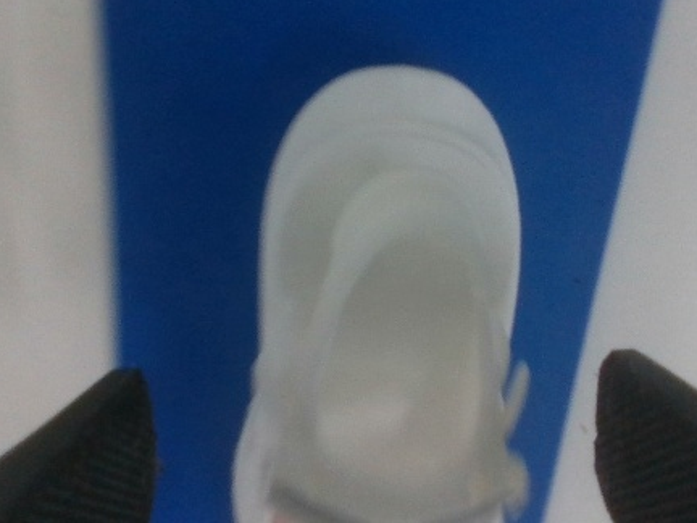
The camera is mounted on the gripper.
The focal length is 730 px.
up or down, gripper frame, gripper line to the shoe, how far
Give it in centimetres. 0.2 up
If the gripper moves 1cm in the direction it points, is it still short of the shoe, or not? (yes/no) Yes.
Which way, and how far, should the hand shift sideways to be centered on the shoe (centimetres)? 0.2 to the right
